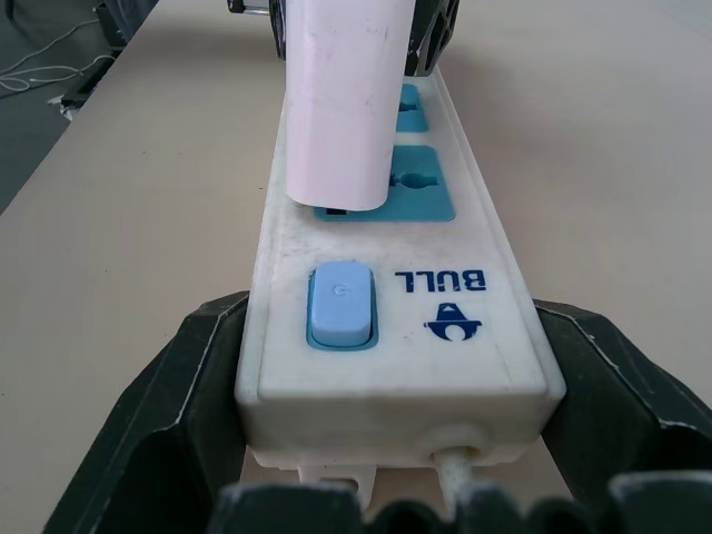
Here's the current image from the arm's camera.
[request] Seen in the photo, is the power strip positioned left or right of the blue switch?
[reply] right
[request] Considering the gripper fingers open to 2.5 cm, is the blue switch narrow enough to fit between them? Write 1 for yes and 0 for no.
[reply] 1
